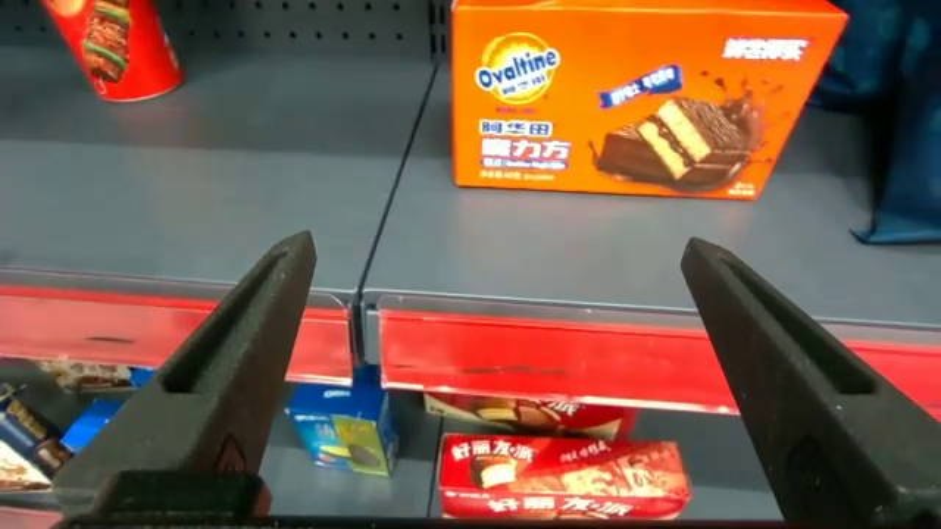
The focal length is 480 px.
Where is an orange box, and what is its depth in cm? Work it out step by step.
Position in the image: (628, 96)
Endpoints: (453, 99), (804, 99)
Apparent size = 804 - 453 = 351 px
True size: about 16.8 cm
Depth = focal length * true size / apparent size = 480 * 16.8 / 351 = 23.0 cm
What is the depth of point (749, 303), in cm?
9.6
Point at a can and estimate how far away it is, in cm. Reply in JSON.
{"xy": [109, 28], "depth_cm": 34.4}
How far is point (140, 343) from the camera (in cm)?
23.4
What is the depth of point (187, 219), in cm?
26.7
